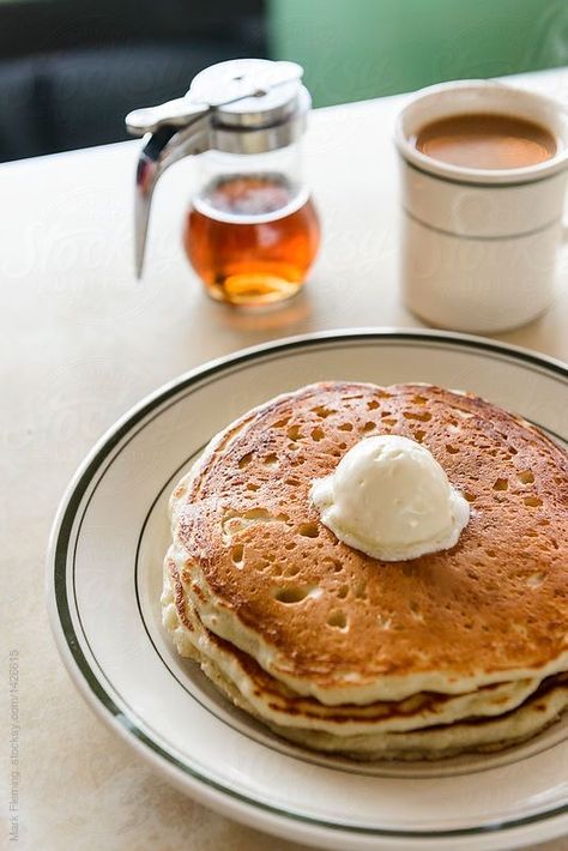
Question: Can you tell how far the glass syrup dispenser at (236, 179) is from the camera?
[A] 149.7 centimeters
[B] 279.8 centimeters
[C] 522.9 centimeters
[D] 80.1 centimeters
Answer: [D]

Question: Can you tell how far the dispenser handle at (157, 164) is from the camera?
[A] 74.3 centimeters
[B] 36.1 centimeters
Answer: [A]

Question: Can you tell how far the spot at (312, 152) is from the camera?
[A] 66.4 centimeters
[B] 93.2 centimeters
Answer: [B]

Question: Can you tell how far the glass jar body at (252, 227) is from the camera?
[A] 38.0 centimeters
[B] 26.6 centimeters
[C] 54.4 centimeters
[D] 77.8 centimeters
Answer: [D]

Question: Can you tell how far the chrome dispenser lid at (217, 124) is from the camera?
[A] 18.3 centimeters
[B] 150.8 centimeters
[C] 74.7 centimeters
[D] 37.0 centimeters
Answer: [C]

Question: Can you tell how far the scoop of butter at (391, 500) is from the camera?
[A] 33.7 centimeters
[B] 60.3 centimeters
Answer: [B]

